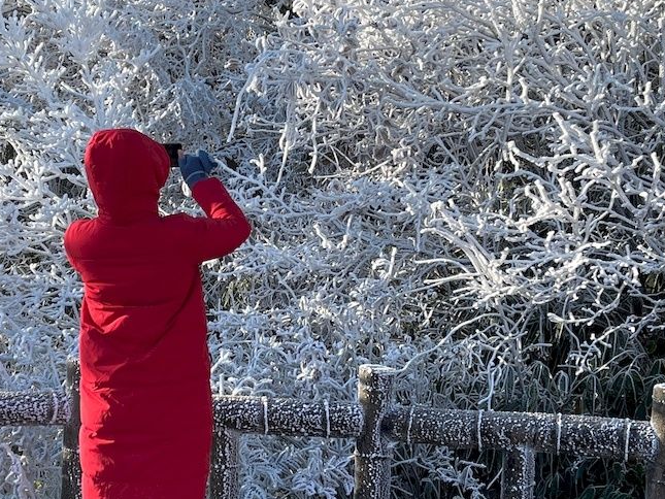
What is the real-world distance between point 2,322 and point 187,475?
11.6 feet

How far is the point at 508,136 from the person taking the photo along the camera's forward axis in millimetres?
9689

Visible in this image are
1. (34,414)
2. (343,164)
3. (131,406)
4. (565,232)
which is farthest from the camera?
(343,164)

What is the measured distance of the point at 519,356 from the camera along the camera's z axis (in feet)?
28.9

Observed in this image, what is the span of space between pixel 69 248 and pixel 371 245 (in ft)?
12.9

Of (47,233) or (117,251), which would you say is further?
(47,233)

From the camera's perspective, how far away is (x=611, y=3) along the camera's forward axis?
9029 mm

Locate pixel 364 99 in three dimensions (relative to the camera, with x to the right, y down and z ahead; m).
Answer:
(0.14, -0.67, 9.81)

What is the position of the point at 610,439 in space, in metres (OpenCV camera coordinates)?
(0.76, 0.52, 5.97)

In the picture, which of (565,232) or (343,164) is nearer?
(565,232)

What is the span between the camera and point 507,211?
964cm

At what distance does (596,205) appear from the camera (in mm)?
8908

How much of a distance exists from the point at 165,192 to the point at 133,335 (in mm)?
5016

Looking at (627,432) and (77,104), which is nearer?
(627,432)

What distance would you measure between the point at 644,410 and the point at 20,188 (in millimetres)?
2876

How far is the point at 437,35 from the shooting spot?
9.44 m

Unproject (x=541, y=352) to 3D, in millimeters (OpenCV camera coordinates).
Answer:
(862, 423, 9049)

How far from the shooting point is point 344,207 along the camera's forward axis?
9667 mm

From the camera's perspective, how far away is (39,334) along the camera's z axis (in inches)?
359

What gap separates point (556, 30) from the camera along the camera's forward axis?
938 centimetres

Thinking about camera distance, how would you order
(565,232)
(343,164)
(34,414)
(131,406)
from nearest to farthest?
(131,406) < (34,414) < (565,232) < (343,164)

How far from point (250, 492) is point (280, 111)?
3434mm

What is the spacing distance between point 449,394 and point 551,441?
283 cm
